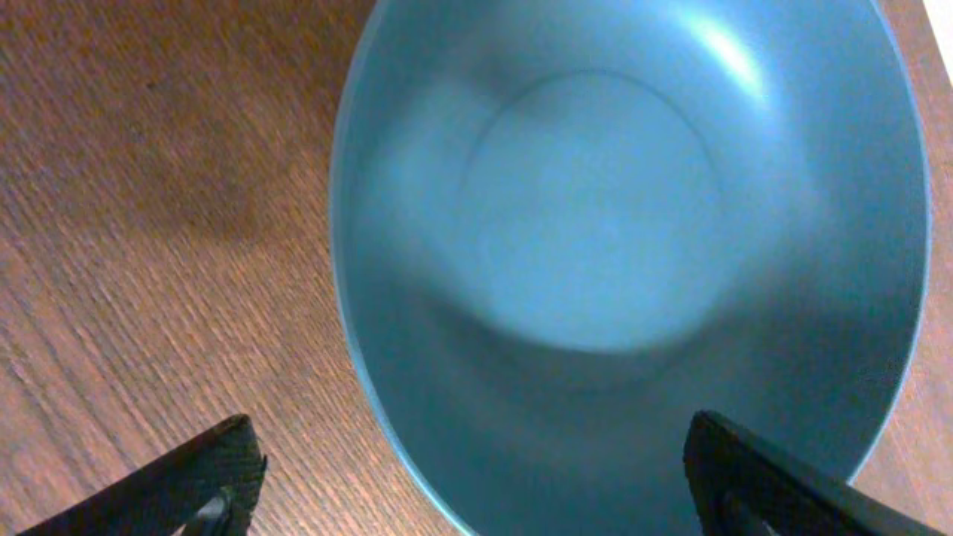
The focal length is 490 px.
> How far away along the pointing direction is the teal bowl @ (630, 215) from the gripper fingertips?
101 millimeters
> What lateral and vertical jog brings the TCP onto the line toward the teal bowl?
58 millimeters to the right, 11 millimeters up
